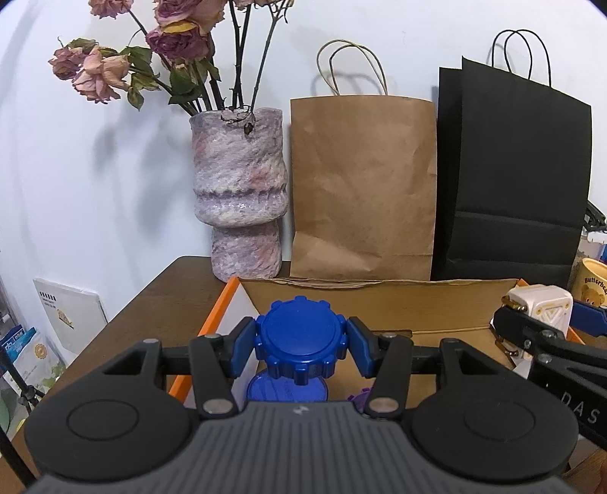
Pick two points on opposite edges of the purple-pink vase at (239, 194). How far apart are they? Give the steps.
Real size ≈ 12.1 cm
Edge pixels: (196, 197), (286, 192)
Size in the image = sqrt((286 - 196)^2 + (197 - 192)^2) = 90 px
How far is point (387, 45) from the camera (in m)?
0.33
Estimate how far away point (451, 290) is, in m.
0.27
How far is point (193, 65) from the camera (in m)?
0.25
